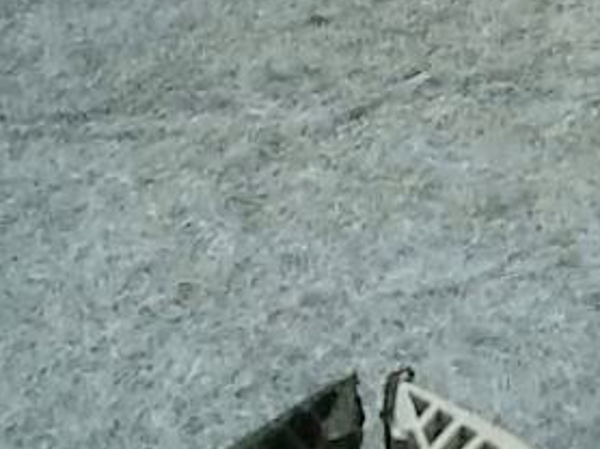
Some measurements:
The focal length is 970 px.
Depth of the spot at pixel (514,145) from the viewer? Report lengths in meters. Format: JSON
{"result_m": 0.190}
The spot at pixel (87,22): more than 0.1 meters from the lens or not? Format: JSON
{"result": true}
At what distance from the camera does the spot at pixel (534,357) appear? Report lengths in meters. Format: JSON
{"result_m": 0.171}
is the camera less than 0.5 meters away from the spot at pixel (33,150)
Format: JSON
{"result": true}
